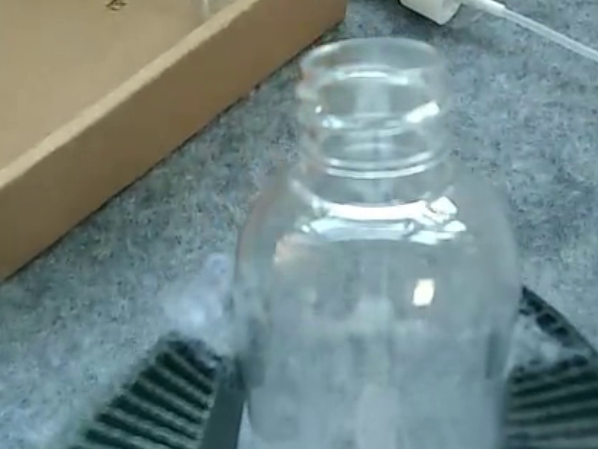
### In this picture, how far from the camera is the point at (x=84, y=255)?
approximately 21.1 centimetres

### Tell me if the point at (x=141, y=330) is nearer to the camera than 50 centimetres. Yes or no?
yes

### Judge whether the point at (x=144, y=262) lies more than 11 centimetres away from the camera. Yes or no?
yes

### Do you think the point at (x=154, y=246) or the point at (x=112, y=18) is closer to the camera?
the point at (x=154, y=246)

